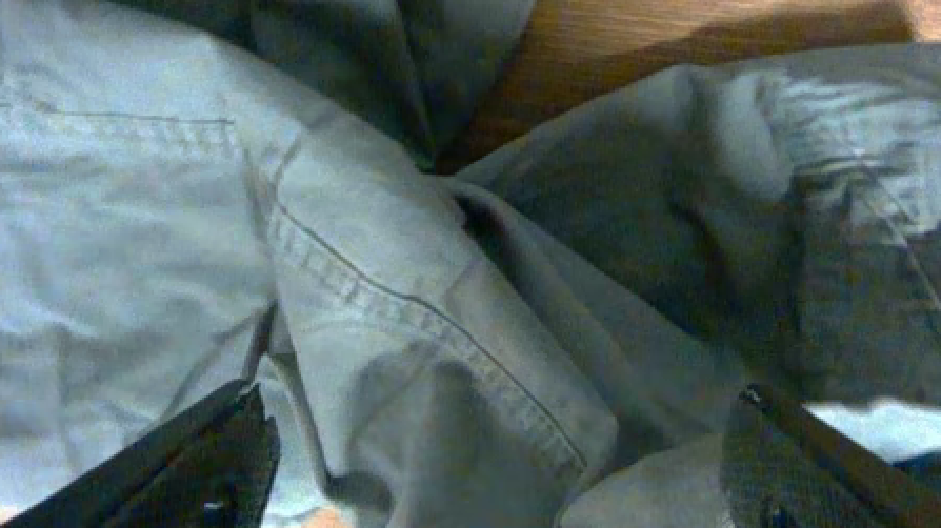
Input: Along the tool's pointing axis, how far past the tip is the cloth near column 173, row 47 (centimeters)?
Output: Roughly 10.8 centimeters.
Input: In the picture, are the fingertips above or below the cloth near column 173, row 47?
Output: In the picture, the fingertips are below the cloth near column 173, row 47.
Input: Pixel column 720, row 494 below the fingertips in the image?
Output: Yes.
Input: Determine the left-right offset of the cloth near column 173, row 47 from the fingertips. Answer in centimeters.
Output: Maybe 8.8 centimeters to the left.
